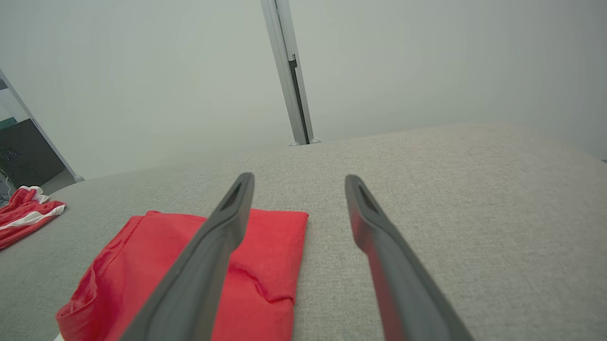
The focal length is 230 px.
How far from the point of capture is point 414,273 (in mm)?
61

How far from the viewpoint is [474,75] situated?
592mm

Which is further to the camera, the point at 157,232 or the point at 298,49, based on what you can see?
the point at 298,49

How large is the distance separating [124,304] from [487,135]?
498 mm

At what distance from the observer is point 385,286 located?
0.064m

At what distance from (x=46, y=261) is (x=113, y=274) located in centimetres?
18.5

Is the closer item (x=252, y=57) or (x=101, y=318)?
(x=101, y=318)

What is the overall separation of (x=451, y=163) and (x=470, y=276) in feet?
0.549

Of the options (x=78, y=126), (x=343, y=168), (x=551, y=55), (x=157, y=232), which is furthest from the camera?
(x=78, y=126)

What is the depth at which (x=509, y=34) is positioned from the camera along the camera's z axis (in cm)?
53.4

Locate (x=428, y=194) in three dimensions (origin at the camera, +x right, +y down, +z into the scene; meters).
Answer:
(0.142, 0.030, 0.256)

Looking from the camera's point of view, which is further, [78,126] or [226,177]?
[78,126]

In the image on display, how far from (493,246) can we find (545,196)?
0.099m

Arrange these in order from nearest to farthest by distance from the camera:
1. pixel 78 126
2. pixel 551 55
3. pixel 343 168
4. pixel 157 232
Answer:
pixel 157 232 → pixel 343 168 → pixel 551 55 → pixel 78 126

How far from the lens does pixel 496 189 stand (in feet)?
0.803

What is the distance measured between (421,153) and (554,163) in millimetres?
151

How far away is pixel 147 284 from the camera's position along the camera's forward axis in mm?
187

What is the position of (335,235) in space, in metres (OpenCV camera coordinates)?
(0.034, 0.067, 0.231)

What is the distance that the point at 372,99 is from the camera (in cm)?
66.1

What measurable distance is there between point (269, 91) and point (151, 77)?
1.233 feet

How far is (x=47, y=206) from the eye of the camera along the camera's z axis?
1.395 ft

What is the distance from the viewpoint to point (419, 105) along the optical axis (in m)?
0.652

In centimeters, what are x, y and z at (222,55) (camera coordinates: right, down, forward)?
(-22.4, -31.7, 64.7)
